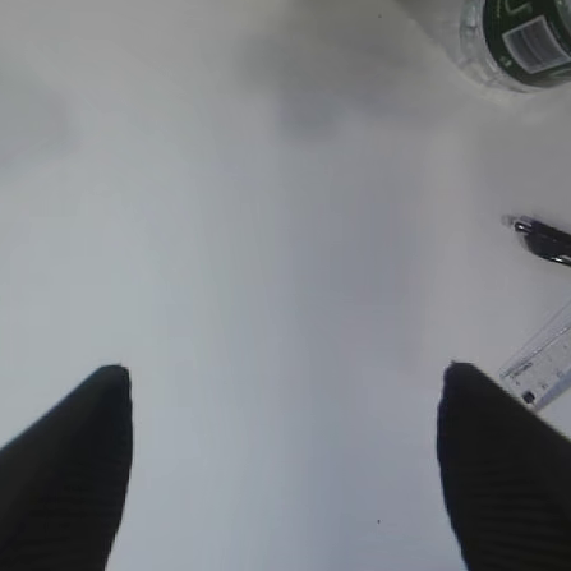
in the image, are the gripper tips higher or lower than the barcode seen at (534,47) lower
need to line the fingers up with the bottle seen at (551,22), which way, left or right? right
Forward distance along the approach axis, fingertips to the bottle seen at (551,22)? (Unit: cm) about 15.0 cm
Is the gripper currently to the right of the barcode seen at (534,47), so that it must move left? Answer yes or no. no
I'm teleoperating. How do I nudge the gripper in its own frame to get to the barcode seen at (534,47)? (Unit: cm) 10.1 cm right, 5.5 cm up and 16.4 cm forward
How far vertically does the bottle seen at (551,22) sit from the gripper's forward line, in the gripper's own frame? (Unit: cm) 6.5 cm up
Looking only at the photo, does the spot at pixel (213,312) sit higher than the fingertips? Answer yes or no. yes
